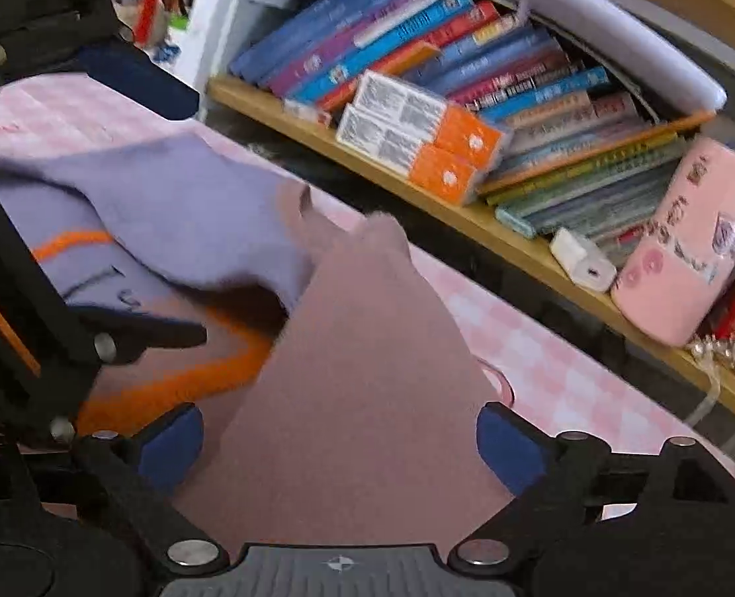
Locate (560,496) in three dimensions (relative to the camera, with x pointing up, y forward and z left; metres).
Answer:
(-0.031, 0.069, -0.031)

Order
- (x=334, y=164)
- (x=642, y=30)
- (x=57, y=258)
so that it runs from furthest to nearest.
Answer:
(x=334, y=164), (x=642, y=30), (x=57, y=258)

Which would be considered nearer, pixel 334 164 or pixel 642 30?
pixel 642 30

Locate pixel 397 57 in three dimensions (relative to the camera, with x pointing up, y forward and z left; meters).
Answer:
(0.252, 0.475, -0.035)

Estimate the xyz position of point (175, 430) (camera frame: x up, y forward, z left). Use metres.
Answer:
(-0.031, 0.107, 0.045)

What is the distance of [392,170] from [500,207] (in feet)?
0.358

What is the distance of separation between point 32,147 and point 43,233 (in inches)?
6.32

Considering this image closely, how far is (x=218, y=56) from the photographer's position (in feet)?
1.756

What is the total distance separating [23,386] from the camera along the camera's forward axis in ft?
0.342

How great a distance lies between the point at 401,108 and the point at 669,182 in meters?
0.258

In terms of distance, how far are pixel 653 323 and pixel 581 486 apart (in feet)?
1.109

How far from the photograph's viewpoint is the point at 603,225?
16.41 inches

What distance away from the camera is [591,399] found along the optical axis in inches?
12.55

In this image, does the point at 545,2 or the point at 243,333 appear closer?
the point at 243,333

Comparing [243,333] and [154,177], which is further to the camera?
[154,177]

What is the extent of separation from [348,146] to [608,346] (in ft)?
1.251

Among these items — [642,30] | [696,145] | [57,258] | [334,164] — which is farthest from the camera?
[334,164]

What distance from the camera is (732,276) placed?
14.56 inches

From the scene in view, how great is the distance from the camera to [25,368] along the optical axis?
106 mm

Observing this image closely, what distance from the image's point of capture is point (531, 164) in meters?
0.437

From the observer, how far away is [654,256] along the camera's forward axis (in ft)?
1.126

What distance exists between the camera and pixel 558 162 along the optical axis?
0.412m

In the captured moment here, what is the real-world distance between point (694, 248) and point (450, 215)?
213 mm
